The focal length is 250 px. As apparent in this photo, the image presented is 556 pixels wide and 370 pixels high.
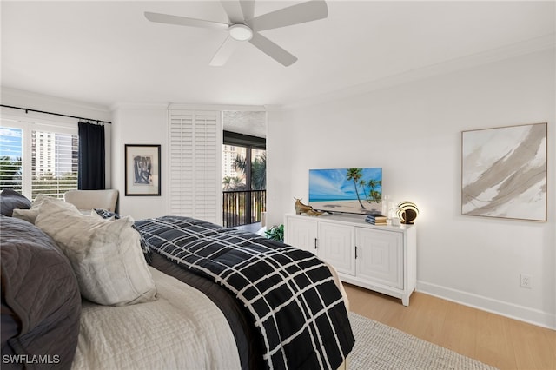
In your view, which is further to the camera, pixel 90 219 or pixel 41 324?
pixel 90 219

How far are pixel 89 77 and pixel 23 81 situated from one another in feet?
3.08

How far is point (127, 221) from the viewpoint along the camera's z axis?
1016mm

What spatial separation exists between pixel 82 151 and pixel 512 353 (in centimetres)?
577

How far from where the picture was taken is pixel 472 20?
2.03 meters

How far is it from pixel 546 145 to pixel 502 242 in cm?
97

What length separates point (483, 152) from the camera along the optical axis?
99.7 inches

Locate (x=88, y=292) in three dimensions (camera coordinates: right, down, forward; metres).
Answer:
(-0.68, 0.38, 0.90)

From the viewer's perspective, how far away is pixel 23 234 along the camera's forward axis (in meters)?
0.77

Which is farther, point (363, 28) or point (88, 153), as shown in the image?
point (88, 153)

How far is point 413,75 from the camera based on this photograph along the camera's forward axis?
9.69 ft

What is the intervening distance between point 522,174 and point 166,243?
3.11 meters

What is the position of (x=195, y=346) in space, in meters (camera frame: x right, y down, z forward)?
(-0.28, 0.54, 0.84)

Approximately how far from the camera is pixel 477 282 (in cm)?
258

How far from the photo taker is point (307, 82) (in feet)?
10.8

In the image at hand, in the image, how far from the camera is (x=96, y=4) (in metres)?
1.85

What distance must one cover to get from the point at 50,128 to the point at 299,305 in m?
4.81

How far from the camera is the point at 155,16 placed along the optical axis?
1628mm

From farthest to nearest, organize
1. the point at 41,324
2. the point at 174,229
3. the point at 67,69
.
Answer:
1. the point at 67,69
2. the point at 174,229
3. the point at 41,324

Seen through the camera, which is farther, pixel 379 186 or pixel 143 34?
pixel 379 186

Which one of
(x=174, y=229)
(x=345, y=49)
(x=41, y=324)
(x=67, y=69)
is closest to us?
(x=41, y=324)

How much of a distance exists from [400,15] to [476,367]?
104 inches

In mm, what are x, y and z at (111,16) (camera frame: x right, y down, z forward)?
(-1306, -1326, 1972)
